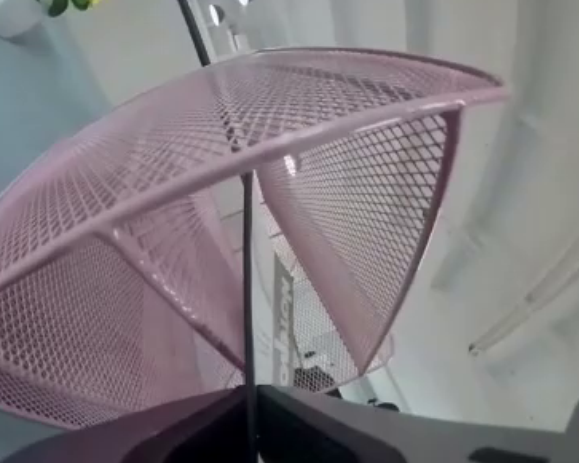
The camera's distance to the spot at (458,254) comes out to 3.1 metres.
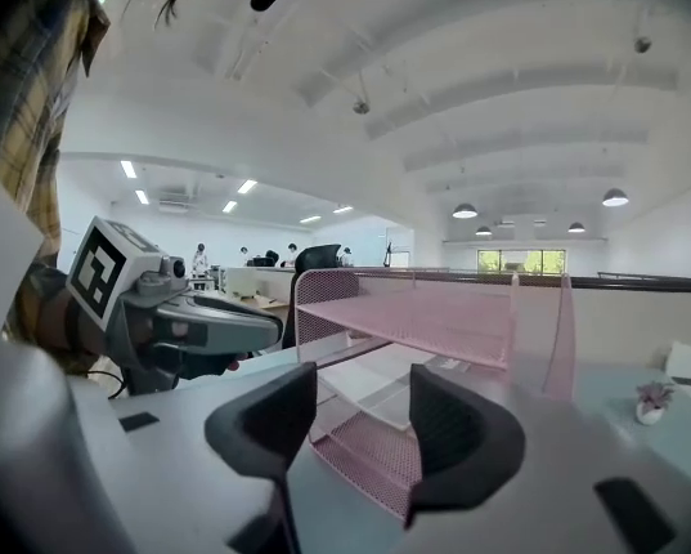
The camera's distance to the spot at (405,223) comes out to 4.9 metres.
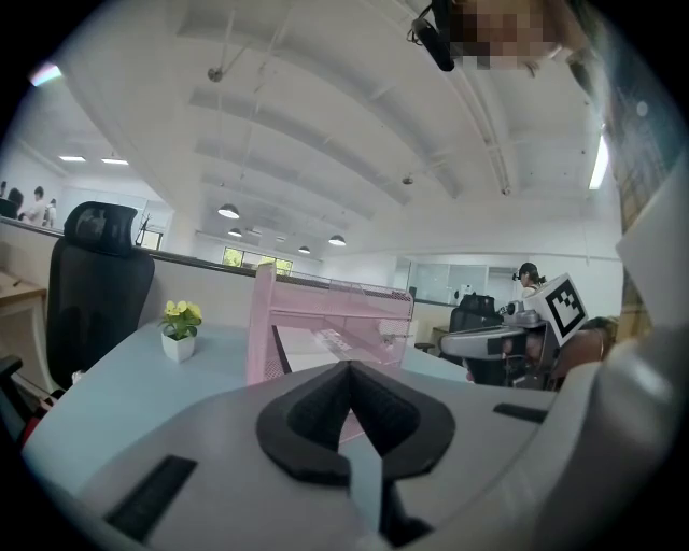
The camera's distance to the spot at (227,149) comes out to 2.6 metres.
